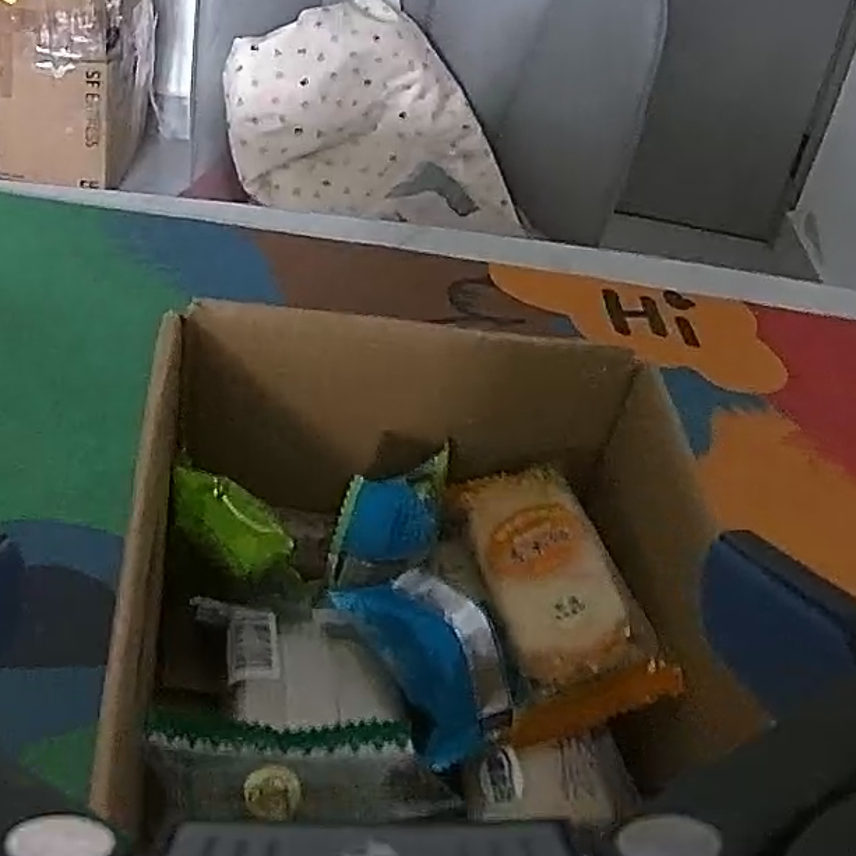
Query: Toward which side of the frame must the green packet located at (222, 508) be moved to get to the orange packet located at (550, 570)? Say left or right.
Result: right
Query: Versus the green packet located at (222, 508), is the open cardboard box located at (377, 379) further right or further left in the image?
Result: right
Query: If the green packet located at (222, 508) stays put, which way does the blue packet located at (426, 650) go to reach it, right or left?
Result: left
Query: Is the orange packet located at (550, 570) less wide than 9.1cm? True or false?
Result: true
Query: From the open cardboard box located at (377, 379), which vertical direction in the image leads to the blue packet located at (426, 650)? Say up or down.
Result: down
